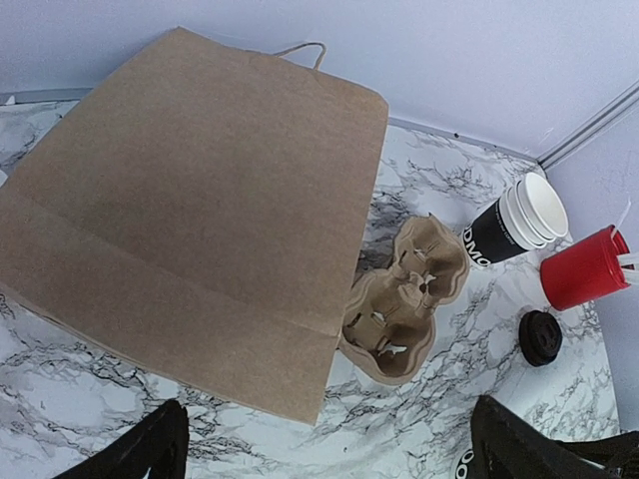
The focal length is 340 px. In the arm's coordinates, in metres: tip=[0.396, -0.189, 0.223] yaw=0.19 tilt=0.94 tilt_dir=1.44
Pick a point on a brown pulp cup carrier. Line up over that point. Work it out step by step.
Brown pulp cup carrier: pixel (386, 338)
Where the gripper would land: (261, 408)
Offset right in the picture ≈ 0.159 m
Offset up in the picture ≈ 0.067 m
Picture right, in the arm's axes = (cos(yaw), sin(yaw)) = (cos(0.19), sin(0.19)) = (0.982, 0.189)
Picture up, in the arm's axes = (-sin(yaw), cos(yaw)) = (-0.189, 0.982)
Move = offset right × picture right + offset up × picture up = 0.159 × (0.982, 0.189) + 0.067 × (-0.189, 0.982) = (0.143, 0.096) m
Goal = tip + move = (0.396, -0.189) + (0.143, 0.096) = (0.539, -0.093) m
Length of the move = √(0.143² + 0.096²) = 0.172 m
Already lined up (within 0.02 m)? 0.172 ≥ 0.02, so no
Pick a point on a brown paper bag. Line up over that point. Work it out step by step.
Brown paper bag: pixel (183, 222)
Where the gripper would land: (261, 408)
Offset right in the picture ≈ -0.057 m
Offset up in the picture ≈ 0.111 m
Picture right, in the arm's axes = (cos(yaw), sin(yaw)) = (cos(0.19), sin(0.19)) = (0.982, 0.189)
Picture up, in the arm's axes = (-sin(yaw), cos(yaw)) = (-0.189, 0.982)
Move = offset right × picture right + offset up × picture up = -0.057 × (0.982, 0.189) + 0.111 × (-0.189, 0.982) = (-0.077, 0.098) m
Goal = tip + move = (0.396, -0.189) + (-0.077, 0.098) = (0.319, -0.091) m
Length of the move = √((-0.077)² + 0.098²) = 0.125 m
Already lined up (within 0.02 m)? 0.125 ≥ 0.02, so no
